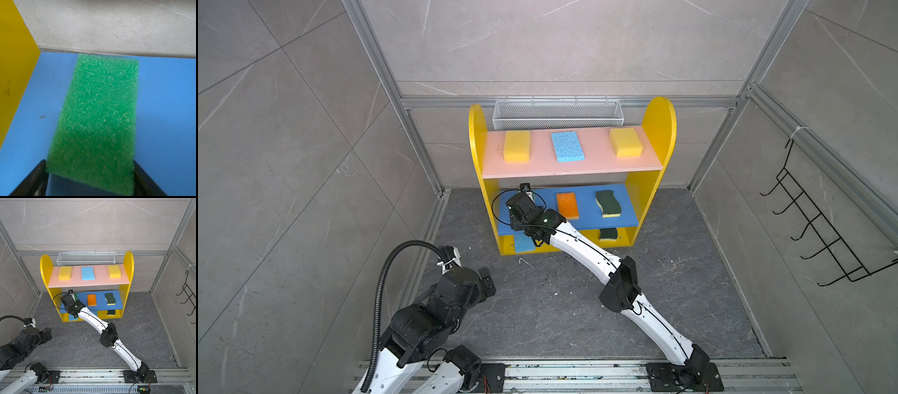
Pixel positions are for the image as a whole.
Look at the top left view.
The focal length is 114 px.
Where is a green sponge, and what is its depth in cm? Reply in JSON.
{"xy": [96, 121], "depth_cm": 10.1}
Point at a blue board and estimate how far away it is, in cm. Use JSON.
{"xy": [179, 121], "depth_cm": 11.0}
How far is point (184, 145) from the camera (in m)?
0.10
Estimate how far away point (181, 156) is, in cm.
9.8
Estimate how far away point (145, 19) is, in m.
0.27
